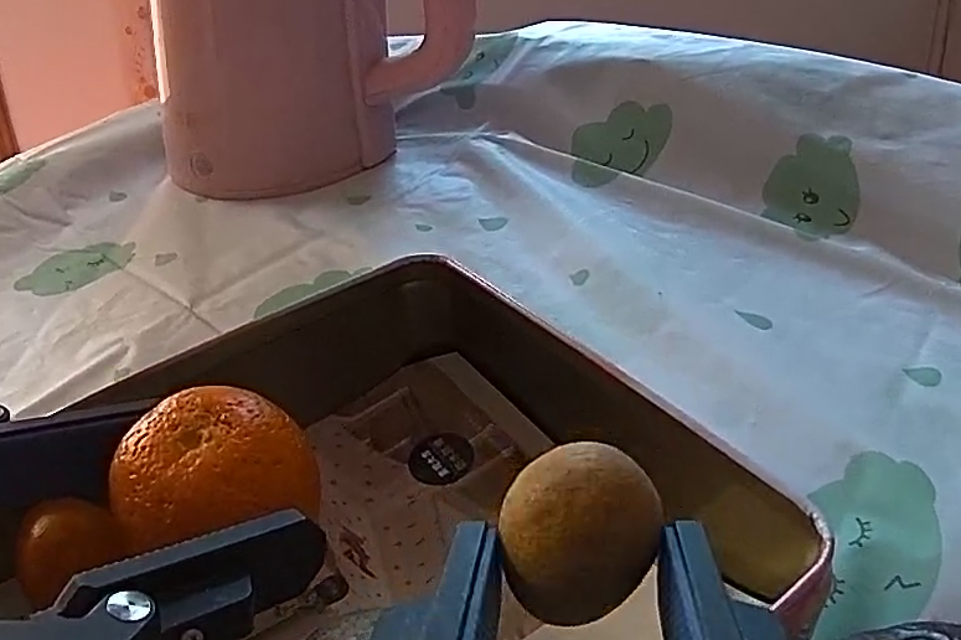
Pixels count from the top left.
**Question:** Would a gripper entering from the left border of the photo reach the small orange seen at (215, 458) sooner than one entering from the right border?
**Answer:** yes

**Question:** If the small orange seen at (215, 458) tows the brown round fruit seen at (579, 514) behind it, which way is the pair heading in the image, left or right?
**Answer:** left

